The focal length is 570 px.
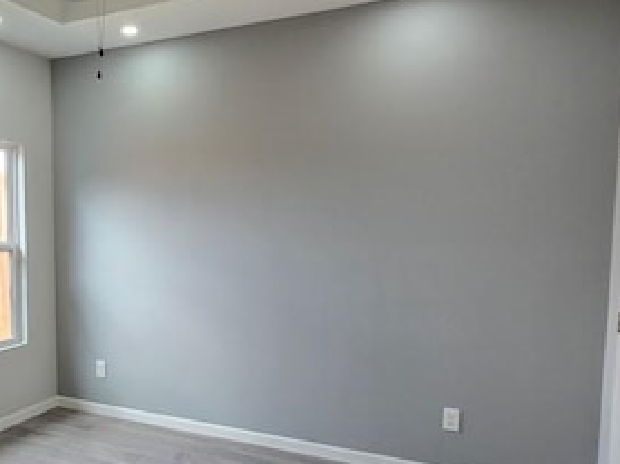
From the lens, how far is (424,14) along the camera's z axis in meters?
3.35

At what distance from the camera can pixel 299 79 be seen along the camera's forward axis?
11.6 ft

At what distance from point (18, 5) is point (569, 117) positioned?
2.90 m

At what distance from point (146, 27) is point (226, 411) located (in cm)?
251

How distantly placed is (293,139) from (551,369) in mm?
1835

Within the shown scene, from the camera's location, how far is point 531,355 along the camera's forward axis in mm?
3262

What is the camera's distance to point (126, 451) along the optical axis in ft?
11.0

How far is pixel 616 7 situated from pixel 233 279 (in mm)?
2360

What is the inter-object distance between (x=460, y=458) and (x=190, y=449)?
156cm

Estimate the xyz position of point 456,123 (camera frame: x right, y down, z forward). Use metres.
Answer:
(0.70, -0.56, 3.32)

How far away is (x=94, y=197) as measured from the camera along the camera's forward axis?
12.9 ft

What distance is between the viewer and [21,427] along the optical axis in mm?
3591

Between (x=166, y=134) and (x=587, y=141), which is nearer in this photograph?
(x=587, y=141)

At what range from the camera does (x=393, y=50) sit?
11.1 ft

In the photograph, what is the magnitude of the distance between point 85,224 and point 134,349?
0.99 metres

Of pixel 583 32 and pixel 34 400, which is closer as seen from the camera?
pixel 583 32

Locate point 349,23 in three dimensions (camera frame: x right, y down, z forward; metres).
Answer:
(0.16, -1.17, 3.45)

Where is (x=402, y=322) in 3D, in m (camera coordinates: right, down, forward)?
(0.46, 0.52, 3.42)

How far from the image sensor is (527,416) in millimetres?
3271

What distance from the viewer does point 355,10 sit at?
344cm
